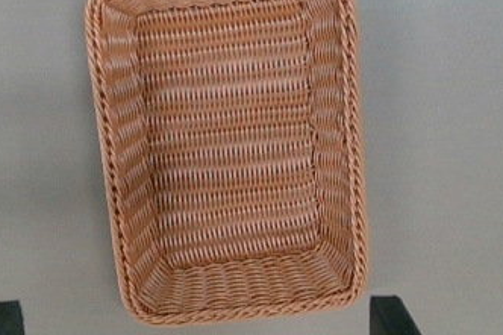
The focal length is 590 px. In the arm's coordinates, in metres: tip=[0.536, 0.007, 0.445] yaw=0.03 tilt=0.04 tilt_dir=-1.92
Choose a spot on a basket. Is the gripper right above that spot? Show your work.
Basket: pixel (224, 68)
Going straight down, the gripper lands at: (228, 86)
Gap right in the image ≈ -0.003 m
Gap up in the image ≈ 0.018 m
Image right, in the arm's axes = (cos(yaw), sin(yaw)) = (cos(0.03), sin(0.03)) = (1.000, 0.030)
Image up, in the arm's axes = (-sin(yaw), cos(yaw)) = (-0.030, 1.000)
Move = gap right × image right + gap up × image up = -0.003 × (1.000, 0.030) + 0.018 × (-0.030, 1.000) = (-0.004, 0.018) m
New position = tip + move = (0.536, 0.007) + (-0.004, 0.018) = (0.532, 0.025) m
Distance to move = √((-0.004)² + 0.018²) = 0.018 m
Lined up (within 0.02 m)? 0.018 < 0.02, so yes
